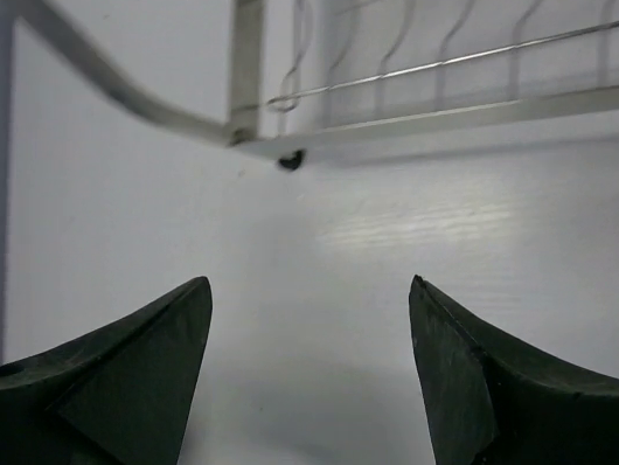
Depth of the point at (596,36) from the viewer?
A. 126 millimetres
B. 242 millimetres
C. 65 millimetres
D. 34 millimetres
B
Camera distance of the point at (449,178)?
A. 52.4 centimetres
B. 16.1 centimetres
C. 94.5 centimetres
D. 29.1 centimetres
D
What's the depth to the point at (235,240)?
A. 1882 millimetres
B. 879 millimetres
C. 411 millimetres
C
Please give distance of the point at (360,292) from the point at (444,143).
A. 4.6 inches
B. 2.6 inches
A
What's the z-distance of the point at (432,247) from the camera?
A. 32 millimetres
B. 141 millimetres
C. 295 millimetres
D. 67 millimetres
C
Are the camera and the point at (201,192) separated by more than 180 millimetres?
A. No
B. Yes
B
